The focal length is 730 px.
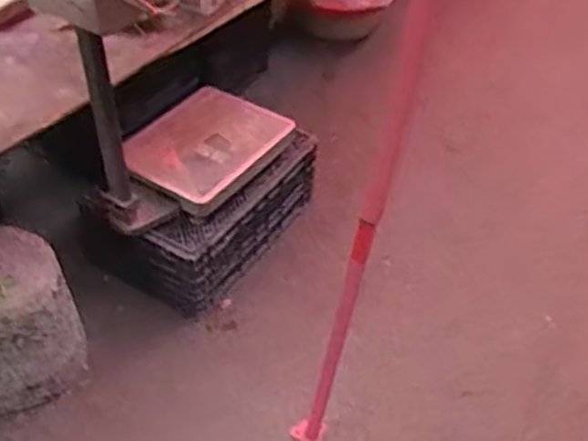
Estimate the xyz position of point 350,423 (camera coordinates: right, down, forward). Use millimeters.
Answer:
(130, 465, 1681)

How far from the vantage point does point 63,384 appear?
171.0cm

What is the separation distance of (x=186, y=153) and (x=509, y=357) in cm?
93.8

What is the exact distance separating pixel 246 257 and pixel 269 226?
110 millimetres

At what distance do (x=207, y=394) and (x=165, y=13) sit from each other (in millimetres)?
1084

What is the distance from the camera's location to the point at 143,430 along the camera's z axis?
167.9cm

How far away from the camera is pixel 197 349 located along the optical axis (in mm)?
1856

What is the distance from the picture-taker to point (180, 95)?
2.267 m

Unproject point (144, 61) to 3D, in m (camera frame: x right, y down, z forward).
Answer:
(-0.416, -0.443, 2.043)

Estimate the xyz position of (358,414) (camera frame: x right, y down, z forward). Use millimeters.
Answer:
(148, 450, 1696)

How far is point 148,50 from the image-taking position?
199.8cm

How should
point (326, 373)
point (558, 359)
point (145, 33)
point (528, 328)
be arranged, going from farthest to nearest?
point (145, 33) > point (528, 328) > point (558, 359) > point (326, 373)

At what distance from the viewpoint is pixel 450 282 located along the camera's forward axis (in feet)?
6.587

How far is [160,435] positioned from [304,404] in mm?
337

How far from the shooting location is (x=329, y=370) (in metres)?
1.529

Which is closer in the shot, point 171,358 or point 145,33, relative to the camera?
point 171,358

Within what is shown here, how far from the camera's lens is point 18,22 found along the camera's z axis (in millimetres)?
2300

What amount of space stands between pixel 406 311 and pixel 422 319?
4.6 cm

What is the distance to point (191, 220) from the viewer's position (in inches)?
72.47

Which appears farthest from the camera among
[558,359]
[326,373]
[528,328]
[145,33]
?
[145,33]

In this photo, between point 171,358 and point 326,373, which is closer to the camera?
point 326,373

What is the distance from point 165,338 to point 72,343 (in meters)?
0.233

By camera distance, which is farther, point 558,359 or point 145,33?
point 145,33
